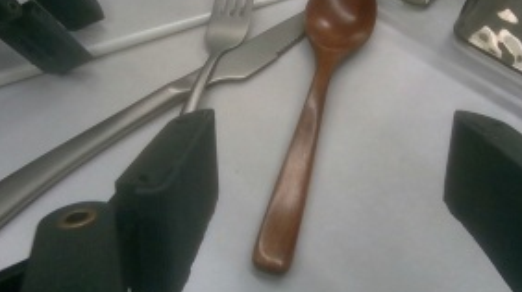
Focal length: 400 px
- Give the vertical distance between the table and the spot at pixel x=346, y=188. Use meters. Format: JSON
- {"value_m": 0.000}
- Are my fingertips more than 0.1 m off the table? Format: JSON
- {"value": false}
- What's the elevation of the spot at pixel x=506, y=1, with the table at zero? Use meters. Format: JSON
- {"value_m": 0.040}
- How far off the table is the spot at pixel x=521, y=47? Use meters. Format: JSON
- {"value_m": 0.020}
